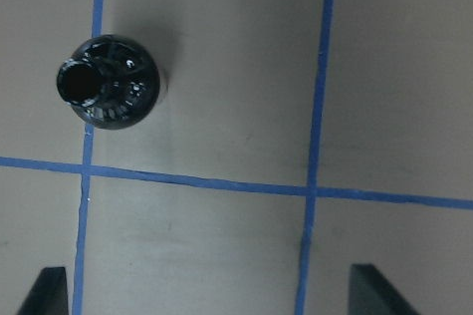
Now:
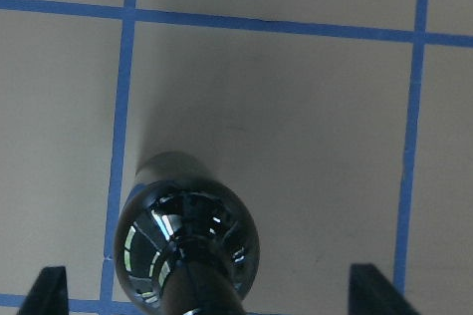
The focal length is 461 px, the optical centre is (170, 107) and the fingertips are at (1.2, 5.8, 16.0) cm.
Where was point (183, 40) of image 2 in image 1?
out of view
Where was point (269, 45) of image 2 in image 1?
out of view
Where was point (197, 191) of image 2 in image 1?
[124, 43]
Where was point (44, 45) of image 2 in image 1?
out of view
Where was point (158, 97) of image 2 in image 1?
[125, 10]
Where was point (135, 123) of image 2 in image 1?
[108, 31]
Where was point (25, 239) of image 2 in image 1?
[27, 117]
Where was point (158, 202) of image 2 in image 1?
[92, 47]
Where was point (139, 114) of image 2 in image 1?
[110, 24]
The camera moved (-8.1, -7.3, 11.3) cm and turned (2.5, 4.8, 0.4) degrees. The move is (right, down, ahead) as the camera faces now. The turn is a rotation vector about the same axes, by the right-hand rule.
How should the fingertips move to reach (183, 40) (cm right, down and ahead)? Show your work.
Match in image 1: out of view, so can't triangulate
Depth by eye ≈ 37.5 cm
Right of the camera = (x − centre x) × depth / focal length = (183 − 170) × 37.5 / 461 = 1.1 cm
Down from the camera = (y − centre y) × depth / focal length = (40 − 107) × 37.5 / 461 = -5.5 cm
Offset = (right, down, depth) − fingertips = (1.1, -5.5, 37.5) − (1.2, 5.8, 16.0) = (-0.1, -11.3, 21.5) cm
Is that point where the fingertips would close? no
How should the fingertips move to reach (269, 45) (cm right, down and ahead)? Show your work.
Match in image 1: out of view, so can't triangulate
Depth by eye ≈ 37.8 cm
Right of the camera = (x − centre x) × depth / focal length = (269 − 170) × 37.8 / 461 = 8.1 cm
Down from the camera = (y − centre y) × depth / focal length = (45 − 107) × 37.8 / 461 = -5.1 cm
Offset = (right, down, depth) − fingertips = (8.1, -5.1, 37.8) − (1.2, 5.8, 16.0) = (6.9, -10.9, 21.8) cm
Is that point where the fingertips would close? no
